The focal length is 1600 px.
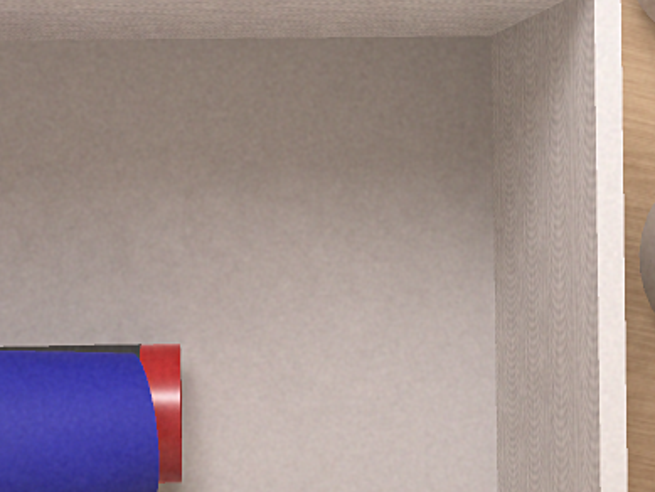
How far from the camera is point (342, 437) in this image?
2.116ft

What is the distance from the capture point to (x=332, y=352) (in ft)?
2.110

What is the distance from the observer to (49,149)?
0.631 meters

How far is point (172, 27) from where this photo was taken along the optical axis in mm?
586

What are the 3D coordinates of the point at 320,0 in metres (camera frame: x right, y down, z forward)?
(-0.002, -0.077, 0.504)

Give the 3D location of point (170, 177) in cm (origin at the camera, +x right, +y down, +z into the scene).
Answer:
(-6.2, -2.7, 63.5)

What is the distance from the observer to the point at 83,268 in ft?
2.079

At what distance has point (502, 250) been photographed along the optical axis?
2.063 ft

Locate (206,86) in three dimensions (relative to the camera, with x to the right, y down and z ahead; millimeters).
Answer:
(-48, -63, 635)

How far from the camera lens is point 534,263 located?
1.870 ft

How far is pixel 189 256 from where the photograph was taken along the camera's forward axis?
0.637 m

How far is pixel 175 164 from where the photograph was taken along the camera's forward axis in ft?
2.083
